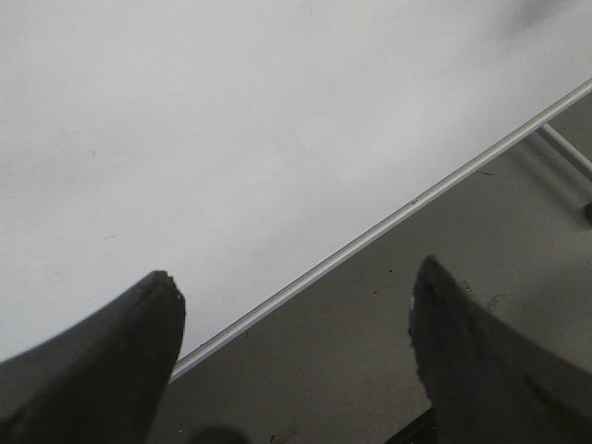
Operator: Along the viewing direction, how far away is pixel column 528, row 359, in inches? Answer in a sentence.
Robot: Seen from the camera, pixel column 528, row 359 lies at a depth of 3.0 in.
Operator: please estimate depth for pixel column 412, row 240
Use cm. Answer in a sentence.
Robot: From where the picture was taken, pixel column 412, row 240 is about 119.1 cm away.
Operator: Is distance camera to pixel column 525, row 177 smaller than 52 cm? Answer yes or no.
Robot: no
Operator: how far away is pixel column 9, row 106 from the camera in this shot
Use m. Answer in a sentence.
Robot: The depth of pixel column 9, row 106 is 0.281 m.
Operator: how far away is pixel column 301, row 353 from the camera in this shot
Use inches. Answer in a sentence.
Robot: Along the camera's viewing axis, pixel column 301, row 353 is 43.4 in out.
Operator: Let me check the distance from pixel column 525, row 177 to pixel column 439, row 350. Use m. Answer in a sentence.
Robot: Pixel column 439, row 350 lies at a distance from pixel column 525, row 177 of about 1.281 m.
